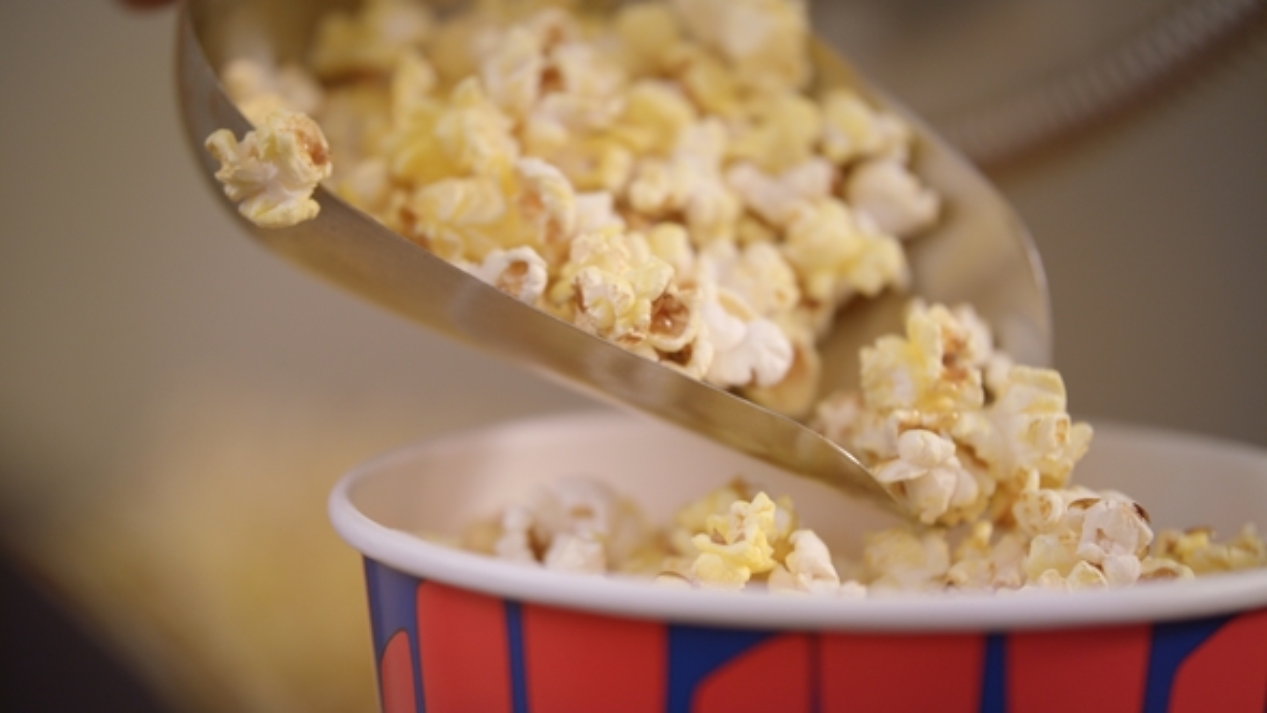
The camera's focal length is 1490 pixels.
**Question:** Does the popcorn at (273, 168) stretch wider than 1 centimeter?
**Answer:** yes

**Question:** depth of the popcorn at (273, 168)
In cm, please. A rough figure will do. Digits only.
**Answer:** 32

